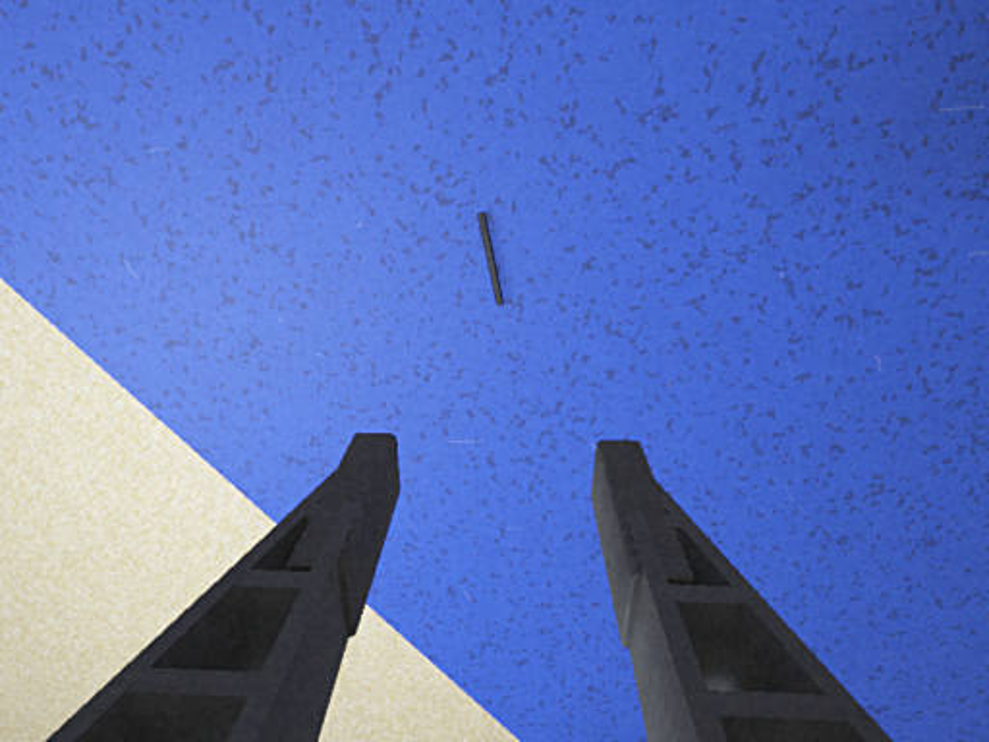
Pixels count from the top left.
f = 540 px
the surface at (926,101) up/down offset (gripper frame) = up 8.6 centimetres
the driver bit @ (489,257) observed depth = 32.9 centimetres
pre-approach fingertip alignment for the driver bit @ (489,257) = left 1.0 centimetres, then up 0.1 centimetres
the surface at (282,227) alignment move from the gripper axis = left 13.8 centimetres, then up 1.7 centimetres
the surface at (282,227) forward separation from the gripper tips along the gripper's axis = 22.7 centimetres
Image up/down needed from the gripper axis for the surface at (835,109) = up
sideways move to the surface at (835,109) = right 17.7 centimetres
